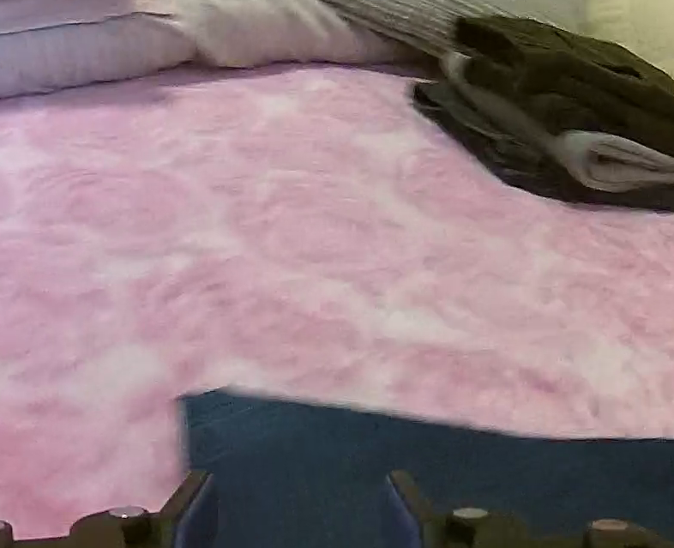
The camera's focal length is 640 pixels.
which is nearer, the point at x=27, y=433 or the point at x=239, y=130 From the camera's viewpoint, the closer of the point at x=27, y=433 and the point at x=239, y=130 is the point at x=27, y=433.
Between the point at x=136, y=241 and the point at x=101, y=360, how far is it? As the crow flies, the point at x=101, y=360 to the point at x=136, y=241 is 10.6 centimeters.
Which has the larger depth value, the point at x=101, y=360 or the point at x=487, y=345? Of the point at x=101, y=360 and the point at x=487, y=345, the one with the larger depth is the point at x=487, y=345.
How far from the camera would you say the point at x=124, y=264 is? The point at x=124, y=264 lies at roughly 35.2 centimeters from the camera.
